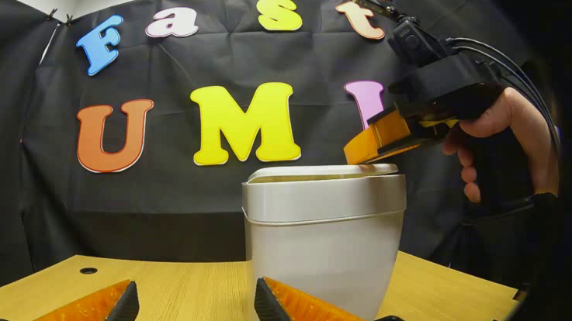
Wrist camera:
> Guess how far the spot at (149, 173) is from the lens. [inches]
26 in from the camera.
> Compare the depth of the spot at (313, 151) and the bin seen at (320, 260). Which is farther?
It would be the spot at (313, 151).
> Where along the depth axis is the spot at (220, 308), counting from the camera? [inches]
The spot at (220, 308) sits about 15 in away.
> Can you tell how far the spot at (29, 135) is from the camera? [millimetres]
513 mm.
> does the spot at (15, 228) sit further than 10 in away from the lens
Yes
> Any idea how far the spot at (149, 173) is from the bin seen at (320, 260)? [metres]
It's about 0.62 m.
